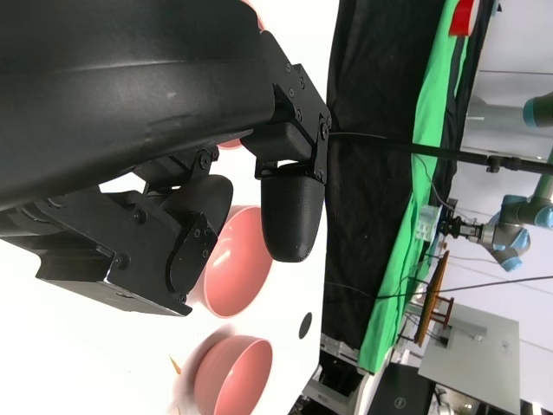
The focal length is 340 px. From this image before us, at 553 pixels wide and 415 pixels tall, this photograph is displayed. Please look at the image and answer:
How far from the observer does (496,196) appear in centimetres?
167.1

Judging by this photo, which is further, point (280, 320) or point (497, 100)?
point (497, 100)

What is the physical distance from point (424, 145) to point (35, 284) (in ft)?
2.64

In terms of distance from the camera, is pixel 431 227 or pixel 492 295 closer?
pixel 431 227

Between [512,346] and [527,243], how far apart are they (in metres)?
0.54

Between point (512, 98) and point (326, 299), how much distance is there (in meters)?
1.43

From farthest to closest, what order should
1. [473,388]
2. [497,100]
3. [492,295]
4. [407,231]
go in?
[492,295]
[497,100]
[473,388]
[407,231]

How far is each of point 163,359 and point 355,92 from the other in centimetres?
71.2

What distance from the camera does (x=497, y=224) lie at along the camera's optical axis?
1.22m

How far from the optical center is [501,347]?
1.47 metres

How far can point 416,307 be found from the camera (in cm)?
145.1

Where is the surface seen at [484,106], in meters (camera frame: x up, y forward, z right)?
(0.507, 1.702, 1.046)

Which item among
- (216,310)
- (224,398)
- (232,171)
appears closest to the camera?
(216,310)

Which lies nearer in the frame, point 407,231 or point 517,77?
point 407,231

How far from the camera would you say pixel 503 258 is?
1.39m

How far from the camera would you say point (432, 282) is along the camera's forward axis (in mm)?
1210

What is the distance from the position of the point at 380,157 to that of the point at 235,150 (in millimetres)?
569

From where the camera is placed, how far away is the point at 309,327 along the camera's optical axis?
2.444 ft

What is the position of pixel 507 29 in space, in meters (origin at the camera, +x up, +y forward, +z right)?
(0.837, 1.578, 1.082)

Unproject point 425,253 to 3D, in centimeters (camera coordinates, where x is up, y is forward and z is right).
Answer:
(-18.0, 133.4, 58.3)

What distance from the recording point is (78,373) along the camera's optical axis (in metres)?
0.28

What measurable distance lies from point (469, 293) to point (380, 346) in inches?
48.71

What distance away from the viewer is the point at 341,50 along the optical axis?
799mm
